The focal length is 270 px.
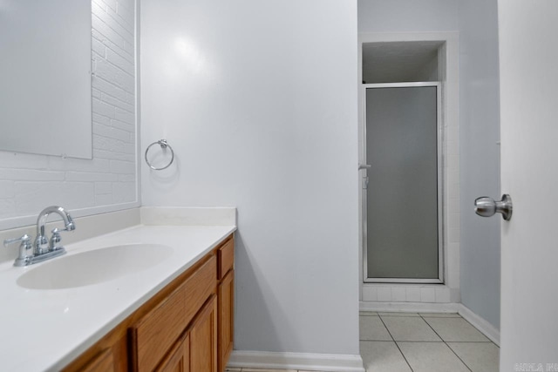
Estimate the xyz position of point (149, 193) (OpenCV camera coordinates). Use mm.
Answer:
(-760, 46, 1576)

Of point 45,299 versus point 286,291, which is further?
point 286,291

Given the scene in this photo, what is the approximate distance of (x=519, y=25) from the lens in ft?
1.77

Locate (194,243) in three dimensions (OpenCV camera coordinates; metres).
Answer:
(-0.34, 0.23, 1.07)

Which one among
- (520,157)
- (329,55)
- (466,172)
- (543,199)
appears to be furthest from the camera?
(466,172)

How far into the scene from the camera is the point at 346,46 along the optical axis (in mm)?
1489

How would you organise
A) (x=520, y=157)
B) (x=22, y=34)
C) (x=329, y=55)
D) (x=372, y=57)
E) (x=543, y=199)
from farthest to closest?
(x=372, y=57)
(x=329, y=55)
(x=22, y=34)
(x=520, y=157)
(x=543, y=199)

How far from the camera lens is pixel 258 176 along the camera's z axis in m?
1.53

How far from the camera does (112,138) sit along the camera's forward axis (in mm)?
1354

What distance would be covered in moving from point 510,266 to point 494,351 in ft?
5.29

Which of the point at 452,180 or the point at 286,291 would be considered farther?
the point at 452,180

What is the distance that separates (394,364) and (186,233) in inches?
54.8

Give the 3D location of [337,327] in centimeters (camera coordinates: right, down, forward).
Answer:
(33, 79, 150)

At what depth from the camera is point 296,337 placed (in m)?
1.51

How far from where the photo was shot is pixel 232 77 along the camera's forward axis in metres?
1.54

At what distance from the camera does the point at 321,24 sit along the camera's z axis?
1.50m

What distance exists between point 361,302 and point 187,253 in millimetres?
1803

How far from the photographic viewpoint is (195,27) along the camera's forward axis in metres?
1.55

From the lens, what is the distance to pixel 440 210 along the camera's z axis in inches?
89.7

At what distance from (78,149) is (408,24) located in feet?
8.22

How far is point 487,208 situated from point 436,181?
1934mm

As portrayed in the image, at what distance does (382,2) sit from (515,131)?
222 centimetres

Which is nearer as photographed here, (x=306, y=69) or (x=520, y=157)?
(x=520, y=157)
